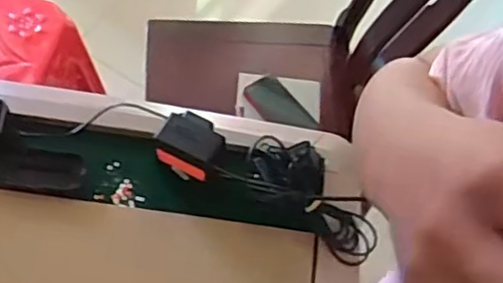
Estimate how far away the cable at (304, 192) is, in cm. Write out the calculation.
Edges: (253, 145), (376, 244)
Physical size ~ 18.6 cm
Apparent size = sqrt((376 - 253)**2 + (244 - 145)**2) = 158 px
Focal length ~ 610 px
Distance from the camera = focal length * physical size / apparent size = 610 * 18.6 / 158 = 71.8 cm
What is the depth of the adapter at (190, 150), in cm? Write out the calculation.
Edges: (160, 129), (218, 158)
Physical size ~ 7.7 cm
Apparent size = sqrt((218 - 160)**2 + (158 - 129)**2) = 65 px
Distance from the camera = focal length * physical size / apparent size = 610 * 7.7 / 65 = 72.3 cm
